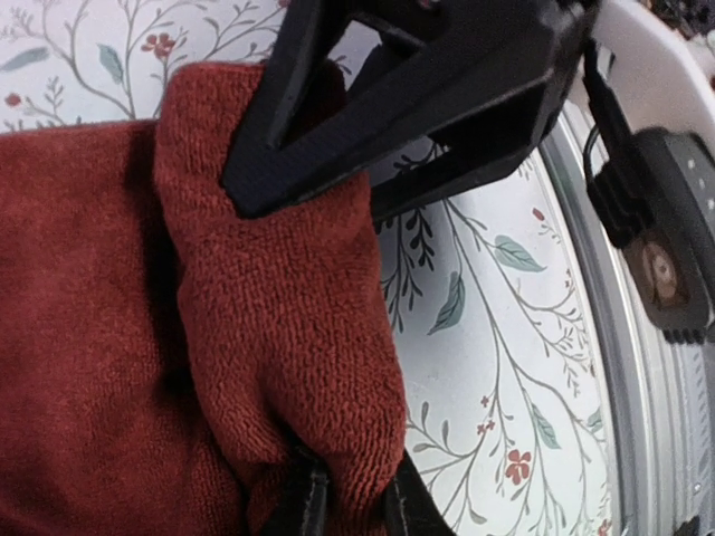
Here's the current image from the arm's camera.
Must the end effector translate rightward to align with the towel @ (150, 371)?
no

